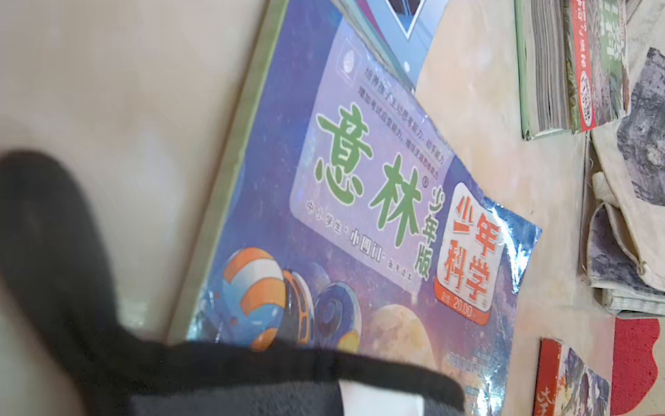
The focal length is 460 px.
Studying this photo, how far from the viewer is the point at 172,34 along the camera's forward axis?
0.115m

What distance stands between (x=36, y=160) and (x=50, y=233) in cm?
1.3

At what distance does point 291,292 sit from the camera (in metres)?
0.132

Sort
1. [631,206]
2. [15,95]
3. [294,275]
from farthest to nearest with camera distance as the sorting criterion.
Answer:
[631,206], [294,275], [15,95]

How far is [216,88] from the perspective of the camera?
124mm

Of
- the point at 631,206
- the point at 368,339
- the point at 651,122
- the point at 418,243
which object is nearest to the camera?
the point at 368,339

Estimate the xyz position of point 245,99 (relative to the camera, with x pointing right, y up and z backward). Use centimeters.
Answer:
(-2.4, 2.8, -13.0)

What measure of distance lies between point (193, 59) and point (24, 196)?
52mm

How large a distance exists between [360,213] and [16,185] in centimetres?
10.1

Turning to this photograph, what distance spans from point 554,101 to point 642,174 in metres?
0.268

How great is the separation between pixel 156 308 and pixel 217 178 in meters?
0.036

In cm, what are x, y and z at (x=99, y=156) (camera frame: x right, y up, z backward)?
(-5.0, 1.0, -9.9)

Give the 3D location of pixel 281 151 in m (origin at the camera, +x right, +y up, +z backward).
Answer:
(-0.015, 0.015, -0.133)

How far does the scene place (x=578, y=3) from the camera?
12.81 inches

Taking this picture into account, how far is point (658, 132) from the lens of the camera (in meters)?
0.535

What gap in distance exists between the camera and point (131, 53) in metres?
0.106

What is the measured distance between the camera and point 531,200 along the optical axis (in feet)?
1.113

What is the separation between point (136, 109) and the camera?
106 mm

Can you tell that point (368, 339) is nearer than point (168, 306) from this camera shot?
No

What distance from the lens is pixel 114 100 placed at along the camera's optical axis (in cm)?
10.2

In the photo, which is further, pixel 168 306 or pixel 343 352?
pixel 343 352

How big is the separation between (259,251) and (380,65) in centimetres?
8.3

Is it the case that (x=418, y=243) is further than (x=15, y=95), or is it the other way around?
(x=418, y=243)
